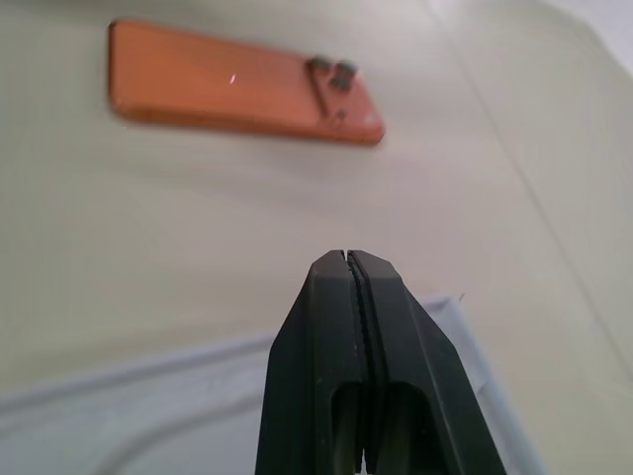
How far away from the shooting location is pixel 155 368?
132mm

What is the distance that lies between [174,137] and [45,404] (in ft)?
0.42

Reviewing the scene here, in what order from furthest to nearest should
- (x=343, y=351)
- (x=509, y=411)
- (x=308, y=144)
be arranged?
(x=308, y=144), (x=509, y=411), (x=343, y=351)

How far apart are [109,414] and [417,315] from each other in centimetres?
10.5

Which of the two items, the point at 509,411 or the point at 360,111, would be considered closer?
the point at 509,411

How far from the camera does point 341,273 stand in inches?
3.10

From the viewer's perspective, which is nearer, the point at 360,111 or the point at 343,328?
the point at 343,328

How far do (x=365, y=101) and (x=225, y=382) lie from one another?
205 mm

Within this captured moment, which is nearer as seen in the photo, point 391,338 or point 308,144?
point 391,338

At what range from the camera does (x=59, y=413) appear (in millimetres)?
117

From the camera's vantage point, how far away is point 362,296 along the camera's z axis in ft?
0.24

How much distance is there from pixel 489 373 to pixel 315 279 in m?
0.14

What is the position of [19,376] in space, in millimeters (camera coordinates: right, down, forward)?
(-90, 43, 119)

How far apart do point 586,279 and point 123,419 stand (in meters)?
0.28

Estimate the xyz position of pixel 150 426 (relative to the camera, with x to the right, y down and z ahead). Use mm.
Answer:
(-51, 60, 123)

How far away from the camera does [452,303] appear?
19.6cm

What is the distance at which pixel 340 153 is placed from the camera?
23.9 centimetres

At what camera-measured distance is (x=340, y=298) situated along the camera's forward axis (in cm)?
7.2

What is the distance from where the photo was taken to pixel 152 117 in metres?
0.19

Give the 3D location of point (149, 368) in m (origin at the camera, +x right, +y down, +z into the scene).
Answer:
(-0.055, 0.045, 0.132)

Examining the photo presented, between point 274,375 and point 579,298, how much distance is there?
248 mm

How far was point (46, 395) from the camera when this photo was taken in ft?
0.39

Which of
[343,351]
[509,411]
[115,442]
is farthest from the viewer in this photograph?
[509,411]
